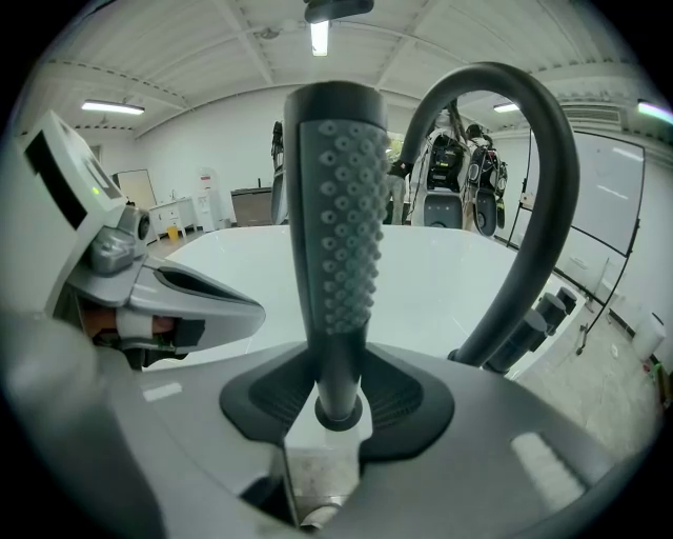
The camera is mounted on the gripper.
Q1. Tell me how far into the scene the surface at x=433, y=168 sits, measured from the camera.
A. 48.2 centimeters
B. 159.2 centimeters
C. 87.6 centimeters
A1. C.

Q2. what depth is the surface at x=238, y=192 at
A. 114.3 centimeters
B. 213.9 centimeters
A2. B.

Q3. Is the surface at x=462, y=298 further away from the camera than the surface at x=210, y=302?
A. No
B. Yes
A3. B.

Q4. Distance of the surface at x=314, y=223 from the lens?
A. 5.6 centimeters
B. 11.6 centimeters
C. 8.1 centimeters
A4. A.

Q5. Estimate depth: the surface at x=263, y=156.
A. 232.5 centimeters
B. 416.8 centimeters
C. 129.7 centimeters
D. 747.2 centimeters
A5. A.

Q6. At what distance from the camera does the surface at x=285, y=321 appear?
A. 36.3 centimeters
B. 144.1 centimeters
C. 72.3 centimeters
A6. C.

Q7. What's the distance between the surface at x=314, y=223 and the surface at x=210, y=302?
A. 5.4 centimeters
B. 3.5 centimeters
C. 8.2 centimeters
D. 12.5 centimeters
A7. C.

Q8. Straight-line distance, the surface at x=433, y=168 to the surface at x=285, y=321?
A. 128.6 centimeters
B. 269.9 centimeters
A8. A.

